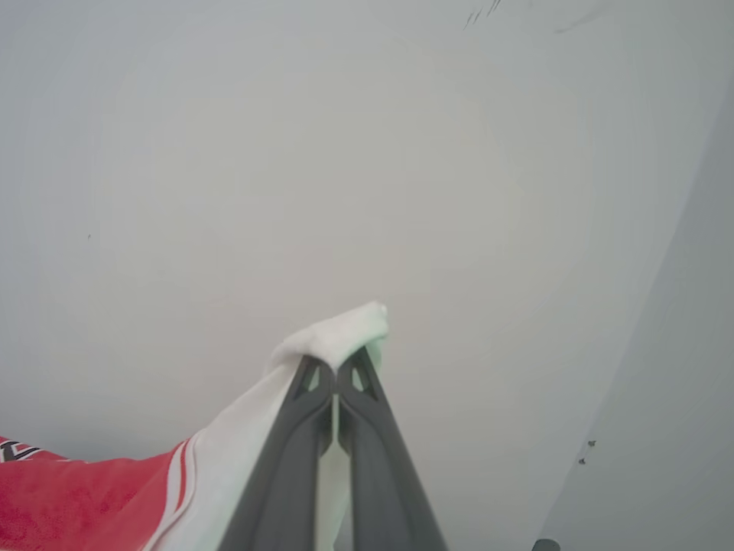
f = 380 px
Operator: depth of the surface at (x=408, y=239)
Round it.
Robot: 39 cm.
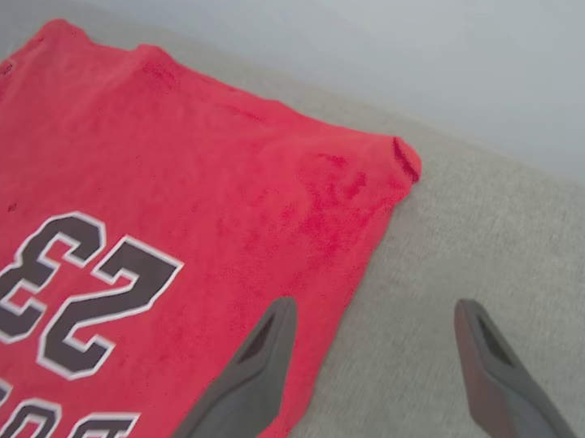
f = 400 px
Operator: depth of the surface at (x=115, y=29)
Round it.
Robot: 40 cm.
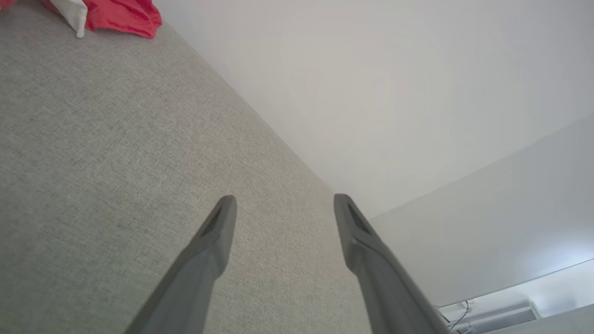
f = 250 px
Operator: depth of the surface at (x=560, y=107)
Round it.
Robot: 59 cm.
